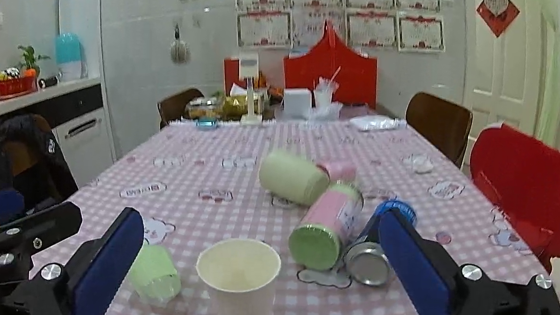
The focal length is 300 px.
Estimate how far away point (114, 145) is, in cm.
170.2
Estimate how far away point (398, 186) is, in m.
0.53
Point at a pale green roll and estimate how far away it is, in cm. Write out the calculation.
Pixel: (292, 177)
Endpoints: (285, 198), (301, 157)
Size in pixels = √((301 − 285)² + (198 − 157)²) = 44 px
Physical size ≈ 7.4 cm
Depth = focal length × physical size / size in pixels = 300 × 7.4 / 44 = 50.5 cm
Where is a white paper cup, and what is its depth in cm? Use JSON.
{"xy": [239, 270], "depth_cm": 27.3}
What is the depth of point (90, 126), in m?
1.48
